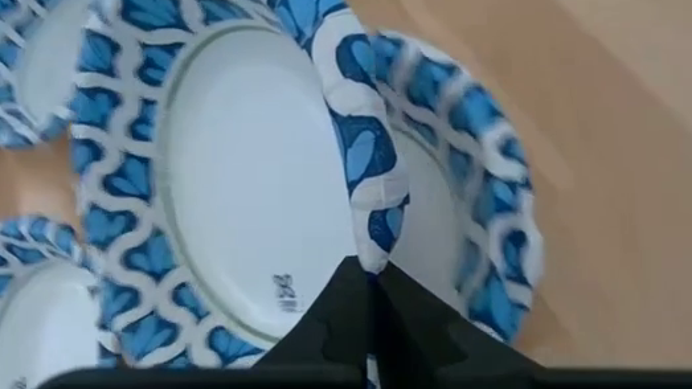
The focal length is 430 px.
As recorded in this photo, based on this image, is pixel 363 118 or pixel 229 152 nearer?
pixel 363 118

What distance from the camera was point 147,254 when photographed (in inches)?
6.97

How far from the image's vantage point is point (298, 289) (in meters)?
0.17

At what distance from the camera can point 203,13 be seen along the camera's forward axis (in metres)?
0.17

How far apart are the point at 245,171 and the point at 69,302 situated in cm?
19.4

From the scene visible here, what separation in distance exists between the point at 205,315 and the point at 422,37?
18.9 centimetres

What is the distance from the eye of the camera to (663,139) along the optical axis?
0.20 m

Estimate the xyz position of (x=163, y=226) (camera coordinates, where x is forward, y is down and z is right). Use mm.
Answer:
(184, 14, -82)

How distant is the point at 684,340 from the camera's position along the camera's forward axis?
17.7 cm

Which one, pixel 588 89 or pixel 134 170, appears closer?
pixel 134 170

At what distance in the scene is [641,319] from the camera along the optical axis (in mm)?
184

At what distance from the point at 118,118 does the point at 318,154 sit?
89mm

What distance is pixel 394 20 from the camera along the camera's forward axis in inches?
10.11

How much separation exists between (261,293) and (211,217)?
1.58 inches

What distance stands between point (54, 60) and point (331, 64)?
1.161ft

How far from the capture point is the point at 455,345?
0.06 meters

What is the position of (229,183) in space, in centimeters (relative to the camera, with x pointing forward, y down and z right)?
(17.8, -0.5, -5.0)

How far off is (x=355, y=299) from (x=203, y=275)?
0.412 ft

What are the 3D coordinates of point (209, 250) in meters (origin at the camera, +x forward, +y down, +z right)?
(0.185, 0.025, -0.061)

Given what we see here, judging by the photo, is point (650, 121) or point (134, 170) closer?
point (134, 170)

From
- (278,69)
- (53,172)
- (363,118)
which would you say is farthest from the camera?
(53,172)

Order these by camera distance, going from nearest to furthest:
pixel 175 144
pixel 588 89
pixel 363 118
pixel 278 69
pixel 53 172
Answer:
1. pixel 363 118
2. pixel 278 69
3. pixel 175 144
4. pixel 588 89
5. pixel 53 172

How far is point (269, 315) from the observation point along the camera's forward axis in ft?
0.57
